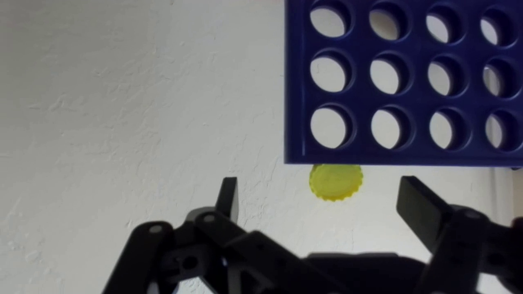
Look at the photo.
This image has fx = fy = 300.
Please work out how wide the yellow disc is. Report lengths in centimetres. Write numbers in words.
three centimetres
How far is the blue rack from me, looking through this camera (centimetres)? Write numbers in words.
eighteen centimetres
